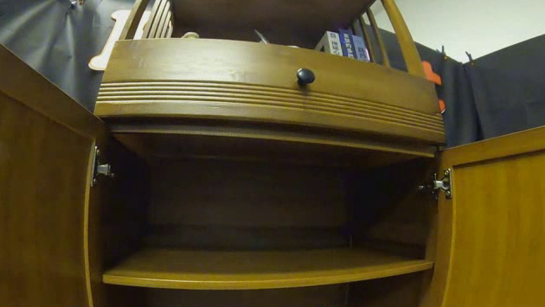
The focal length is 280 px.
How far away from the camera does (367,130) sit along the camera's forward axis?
1.236 ft

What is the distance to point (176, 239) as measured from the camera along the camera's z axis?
1.926 ft

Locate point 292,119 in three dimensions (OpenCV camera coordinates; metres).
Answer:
(0.026, -0.050, 0.354)

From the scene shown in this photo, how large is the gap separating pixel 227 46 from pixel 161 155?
0.288m

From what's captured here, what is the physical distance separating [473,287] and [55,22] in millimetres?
1275

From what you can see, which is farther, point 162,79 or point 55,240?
point 162,79

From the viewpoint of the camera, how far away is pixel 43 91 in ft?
0.577

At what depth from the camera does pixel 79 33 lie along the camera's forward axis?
67.4cm

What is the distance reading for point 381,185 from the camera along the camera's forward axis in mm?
586

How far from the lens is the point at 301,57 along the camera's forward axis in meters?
0.391

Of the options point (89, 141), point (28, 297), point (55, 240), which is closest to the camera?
point (28, 297)

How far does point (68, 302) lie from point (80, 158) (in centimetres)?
18.2

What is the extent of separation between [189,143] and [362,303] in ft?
1.976

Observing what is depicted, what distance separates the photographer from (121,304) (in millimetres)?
328

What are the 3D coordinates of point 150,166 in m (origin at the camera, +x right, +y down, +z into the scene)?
(-0.284, 0.029, 0.604)

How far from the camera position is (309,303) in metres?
0.636

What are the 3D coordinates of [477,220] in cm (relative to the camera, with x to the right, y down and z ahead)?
(30.9, 9.8, 31.9)

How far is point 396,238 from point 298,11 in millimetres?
714

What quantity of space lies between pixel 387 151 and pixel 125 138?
1.289 ft

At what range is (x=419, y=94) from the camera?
0.427 metres

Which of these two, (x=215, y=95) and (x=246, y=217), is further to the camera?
(x=246, y=217)

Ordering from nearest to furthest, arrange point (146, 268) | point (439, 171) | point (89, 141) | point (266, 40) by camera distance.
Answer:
point (89, 141)
point (146, 268)
point (439, 171)
point (266, 40)

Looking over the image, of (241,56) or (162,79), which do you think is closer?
(162,79)
